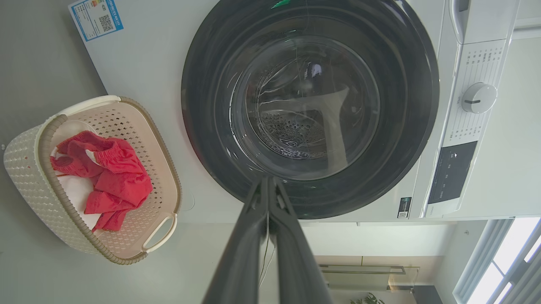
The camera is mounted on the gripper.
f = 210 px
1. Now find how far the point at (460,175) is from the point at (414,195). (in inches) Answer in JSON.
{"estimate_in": 4}
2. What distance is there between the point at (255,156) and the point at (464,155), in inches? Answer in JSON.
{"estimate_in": 17}
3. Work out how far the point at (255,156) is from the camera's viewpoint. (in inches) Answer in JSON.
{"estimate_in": 19}
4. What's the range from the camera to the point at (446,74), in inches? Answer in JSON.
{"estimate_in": 12}
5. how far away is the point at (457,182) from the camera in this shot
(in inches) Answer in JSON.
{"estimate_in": 16}
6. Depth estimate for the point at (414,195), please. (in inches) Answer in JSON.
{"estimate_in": 17}
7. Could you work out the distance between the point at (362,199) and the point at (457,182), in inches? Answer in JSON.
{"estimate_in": 8}
